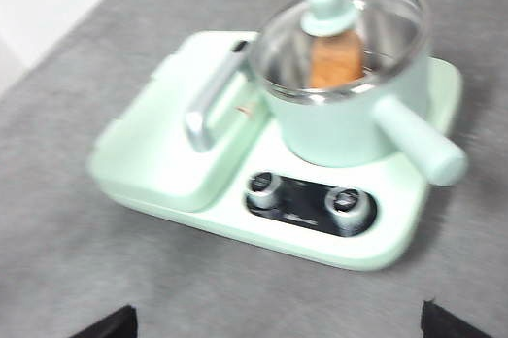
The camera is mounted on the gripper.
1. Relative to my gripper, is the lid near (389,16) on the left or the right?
right
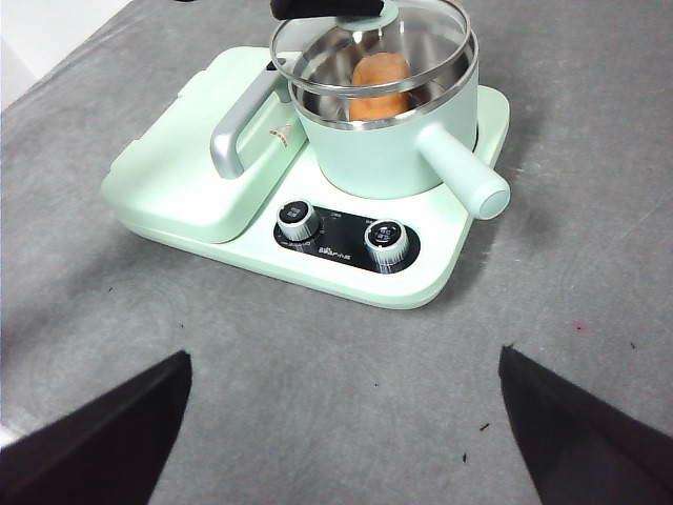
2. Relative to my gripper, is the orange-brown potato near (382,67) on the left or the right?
right
